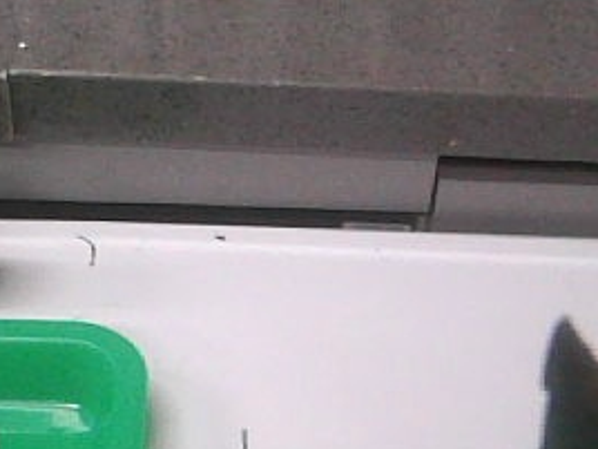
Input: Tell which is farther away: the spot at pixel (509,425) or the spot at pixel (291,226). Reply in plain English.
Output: The more distant is the spot at pixel (291,226).
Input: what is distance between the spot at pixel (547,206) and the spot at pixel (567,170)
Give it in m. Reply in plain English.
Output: approx 0.024 m
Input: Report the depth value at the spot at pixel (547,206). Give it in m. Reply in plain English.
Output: 0.615 m, roughly.
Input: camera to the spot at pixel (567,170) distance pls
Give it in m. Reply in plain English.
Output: Looks like 0.603 m.
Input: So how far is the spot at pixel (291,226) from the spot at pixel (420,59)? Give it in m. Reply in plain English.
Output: Roughly 0.118 m in a straight line.
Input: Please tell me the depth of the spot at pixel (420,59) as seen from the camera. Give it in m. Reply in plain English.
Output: Its depth is about 0.581 m.
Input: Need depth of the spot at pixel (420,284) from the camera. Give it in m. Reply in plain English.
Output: 0.578 m from the camera.
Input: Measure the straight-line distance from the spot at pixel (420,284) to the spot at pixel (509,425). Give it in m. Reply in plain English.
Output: Somewhere around 0.098 m.
